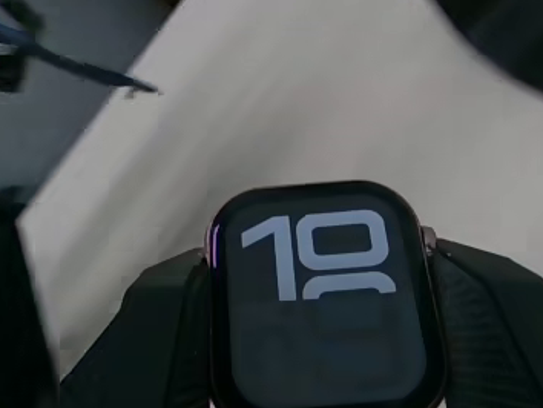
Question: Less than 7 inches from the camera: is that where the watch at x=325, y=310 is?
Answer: yes

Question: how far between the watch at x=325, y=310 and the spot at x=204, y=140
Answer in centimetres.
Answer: 36.0 centimetres

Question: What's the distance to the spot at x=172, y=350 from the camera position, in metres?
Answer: 0.071 metres

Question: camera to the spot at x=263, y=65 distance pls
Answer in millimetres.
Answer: 448 millimetres

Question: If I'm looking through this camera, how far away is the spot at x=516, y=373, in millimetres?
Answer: 66 millimetres

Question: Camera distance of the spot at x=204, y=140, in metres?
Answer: 0.437 metres

